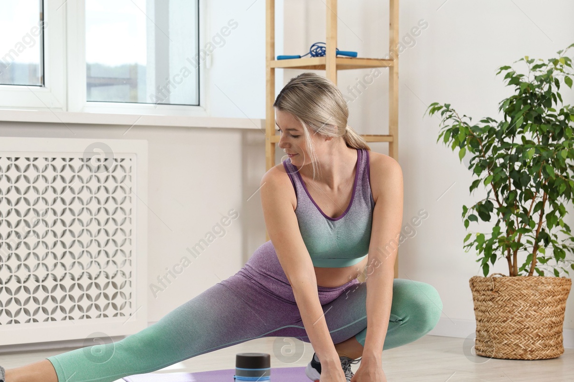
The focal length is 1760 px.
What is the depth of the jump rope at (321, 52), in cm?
595.8
